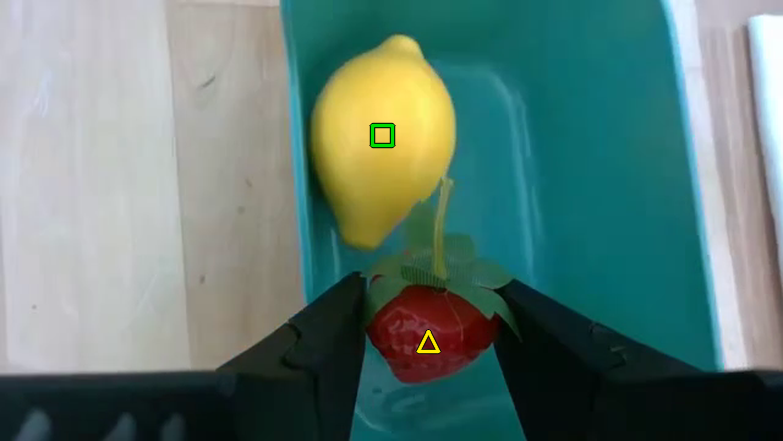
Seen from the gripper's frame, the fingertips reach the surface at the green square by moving 1.3 cm to the left, 4.2 cm up and 0.8 cm forward.
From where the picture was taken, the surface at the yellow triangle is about 7.9 cm away.
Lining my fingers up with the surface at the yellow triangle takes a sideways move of 0.3 cm to the left.
